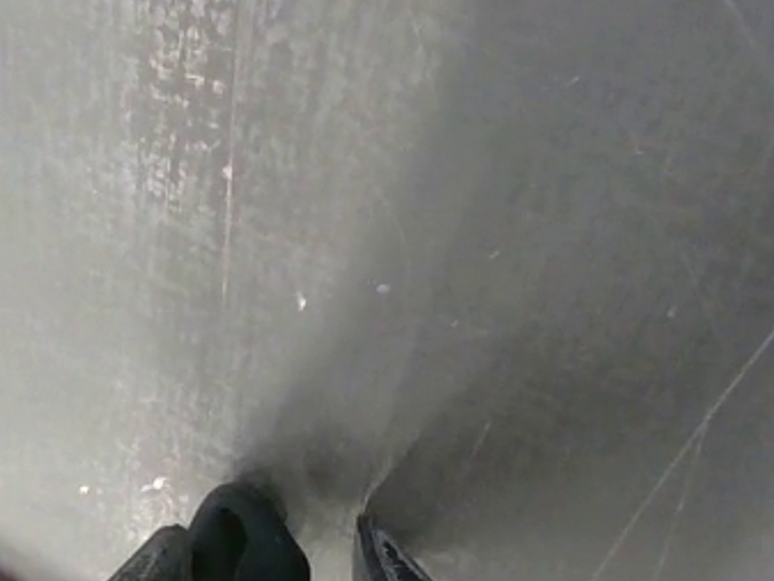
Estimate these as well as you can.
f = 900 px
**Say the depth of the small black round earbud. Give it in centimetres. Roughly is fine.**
15 centimeters

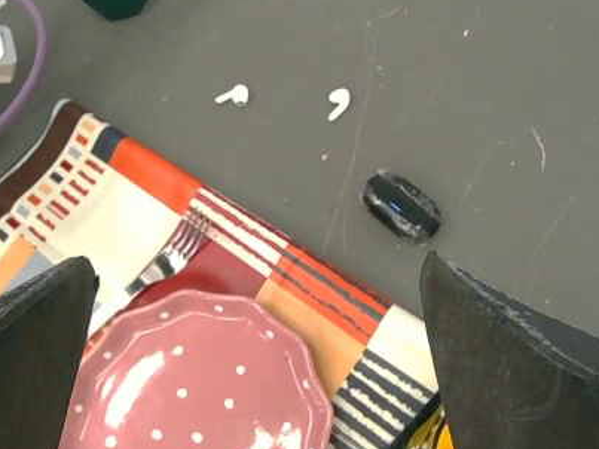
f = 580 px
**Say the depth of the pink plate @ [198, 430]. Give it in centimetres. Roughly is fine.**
41 centimeters

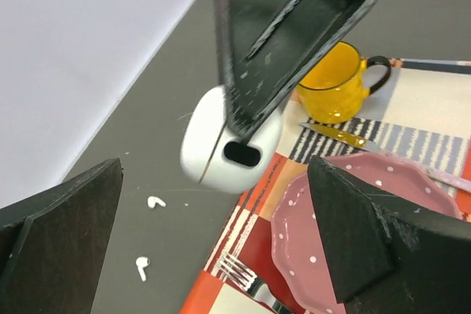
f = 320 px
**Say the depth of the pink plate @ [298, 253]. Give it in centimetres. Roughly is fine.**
37 centimeters

